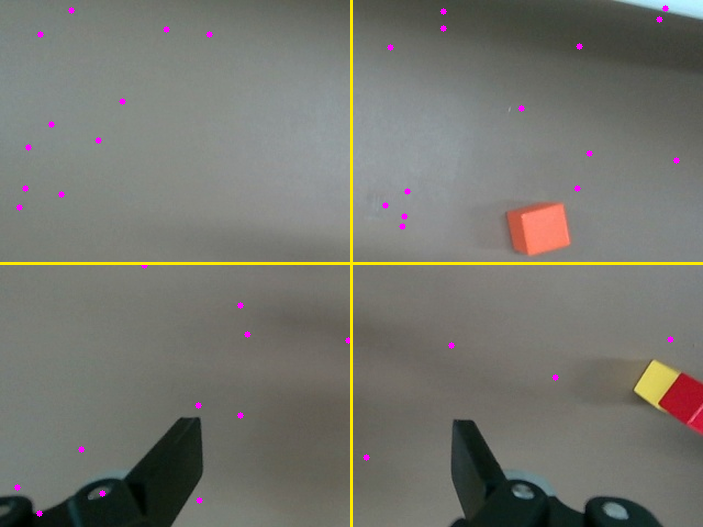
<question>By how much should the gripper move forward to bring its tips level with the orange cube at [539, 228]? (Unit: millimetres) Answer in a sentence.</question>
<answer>The forward distance from the fingertips along the gripper's pointing direction to the orange cube at [539, 228] is 323 millimetres.</answer>
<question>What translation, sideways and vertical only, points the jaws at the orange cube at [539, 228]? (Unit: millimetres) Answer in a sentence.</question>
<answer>The in-plane displacement between the gripper axis and the orange cube at [539, 228] amounts to 219 millimetres to the right and 79 millimetres up.</answer>
